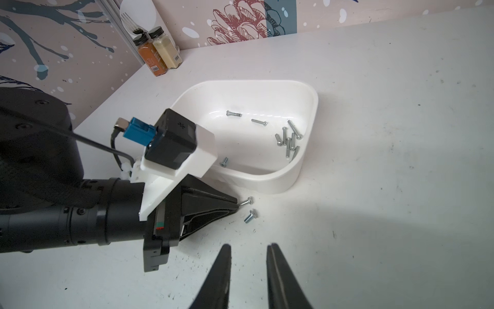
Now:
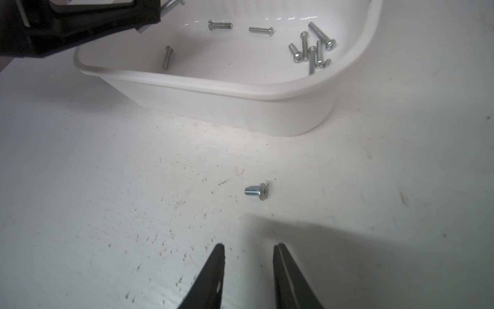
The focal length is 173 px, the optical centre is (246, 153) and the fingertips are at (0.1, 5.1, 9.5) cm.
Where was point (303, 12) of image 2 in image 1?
[285, 112]
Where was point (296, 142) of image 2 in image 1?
[277, 197]
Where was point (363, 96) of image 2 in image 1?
[316, 170]
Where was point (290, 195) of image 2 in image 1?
[271, 232]
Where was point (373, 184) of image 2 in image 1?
[319, 226]
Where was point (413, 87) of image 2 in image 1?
[345, 167]
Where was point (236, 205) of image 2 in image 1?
[240, 236]
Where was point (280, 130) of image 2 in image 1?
[269, 192]
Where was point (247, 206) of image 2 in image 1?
[246, 238]
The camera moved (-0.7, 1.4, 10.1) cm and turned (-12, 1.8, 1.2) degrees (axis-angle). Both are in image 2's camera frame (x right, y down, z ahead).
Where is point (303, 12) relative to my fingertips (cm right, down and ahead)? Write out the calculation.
Match in image 1: (285, 112)
Lens distortion: small, but non-square pixels can throw off triangulation
Depth by eye ≈ 18.9 cm
Right of the camera ≈ 6.2 cm
Down from the camera ≈ -14.4 cm
Offset = (right, down, depth) - fingertips = (6.2, -14.4, 18.9) - (0.1, 5.1, 9.5) = (6.1, -19.5, 9.4) cm
Between the fingers? no
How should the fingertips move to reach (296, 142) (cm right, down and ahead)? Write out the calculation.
Match in image 1: (277, 197)
Lens distortion: small
Without the rotation = (277, 197) rotated by (12, -1.8, -1.2) degrees = (271, 159)
Parallax in x = 271 - 296 = -25 px
Pixels from centre = 271 - 246 = 25 px
Depth = (focal length · move right - pixels from centre · move ahead) / parallax = (173 · (-0.7) - 25 · 10.1) / (-25) = (-121.1 - 252.5) / (-25) = -373.6 / (-25) = 14.9 cm
Right of the camera = (x - centre x) · depth / focal length = (296 - 246) · 14.9 / 173 = 4.3 cm
Down from the camera = (y - centre y) · depth / focal length = (142 - 153) · 14.9 / 173 = -0.9 cm
Offset = (right, down, depth) - fingertips = (4.3, -0.9, 14.9) - (0.1, 5.1, 9.5) = (4.2, -6.0, 5.4) cm
Between the fingers? no
